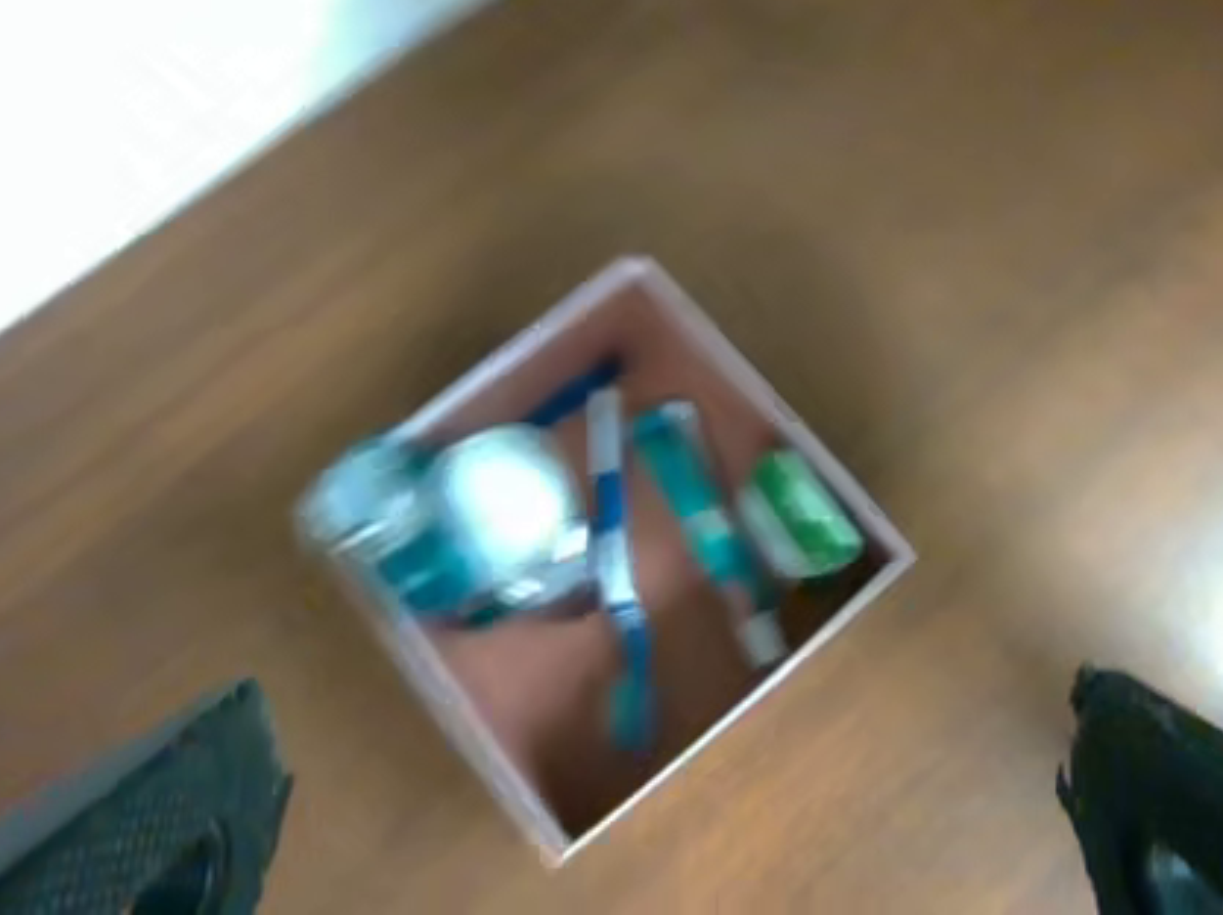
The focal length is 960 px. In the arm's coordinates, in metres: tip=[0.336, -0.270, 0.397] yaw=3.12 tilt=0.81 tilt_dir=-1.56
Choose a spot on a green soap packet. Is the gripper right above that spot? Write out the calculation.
Green soap packet: at (808, 538)
Going straight down, the gripper lands at: (699, 735)
Gap right in the image: about 0.047 m
Gap up in the image: about 0.083 m
Image right, in the arm's axes = (cos(yaw), sin(yaw)) = (cos(3.12), sin(3.12)) = (-1.000, 0.022)
Image up, in the arm's axes = (-sin(yaw), cos(yaw)) = (-0.022, -1.000)
Move = gap right * image right + gap up * image up = 0.047 * (-1.000, 0.022) + 0.083 * (-0.022, -1.000) = (-0.049, -0.082) m
New position = tip + move = (0.336, -0.270) + (-0.049, -0.082) = (0.287, -0.352) m
Distance to move = sqrt((-0.049)^2 + (-0.082)^2) = 0.096 m
Lined up (within 0.02 m)? 0.096 >= 0.02, so no
